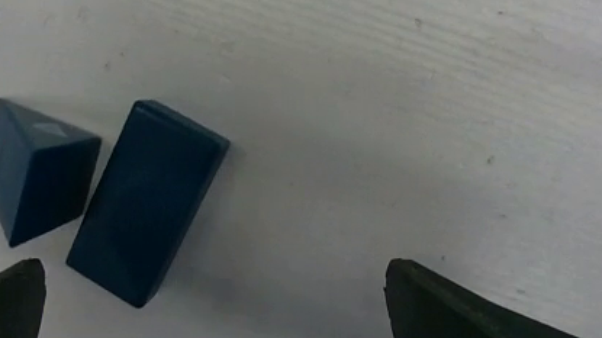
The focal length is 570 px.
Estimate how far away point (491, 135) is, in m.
0.16
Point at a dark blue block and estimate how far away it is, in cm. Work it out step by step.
Position in the image: (164, 160)
Opposite edges: (101, 285), (185, 117)
Apparent size = √((185 − 101)² + (285 − 117)²) = 188 px
True size ≈ 6.0 cm
Distance from the camera = focal length × true size / apparent size = 570 × 6.0 / 188 = 18.2 cm
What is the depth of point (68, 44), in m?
0.18
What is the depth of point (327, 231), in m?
0.17
